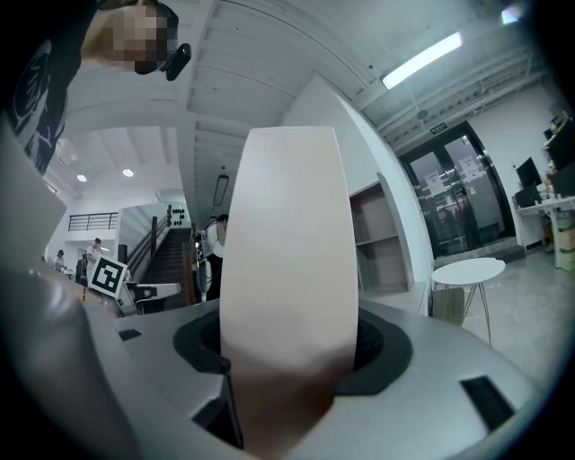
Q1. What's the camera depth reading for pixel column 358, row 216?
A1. 0.822 meters

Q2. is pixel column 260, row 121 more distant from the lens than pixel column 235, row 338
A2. Yes

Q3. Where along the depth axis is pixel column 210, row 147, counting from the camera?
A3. 1.825 meters

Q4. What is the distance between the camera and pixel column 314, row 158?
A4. 0.096 meters

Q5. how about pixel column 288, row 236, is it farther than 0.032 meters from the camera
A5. Yes

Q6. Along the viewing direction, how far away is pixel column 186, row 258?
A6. 2.209 meters

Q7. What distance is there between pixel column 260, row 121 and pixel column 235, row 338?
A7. 2.248 meters

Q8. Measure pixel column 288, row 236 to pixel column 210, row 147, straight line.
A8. 2.519 meters

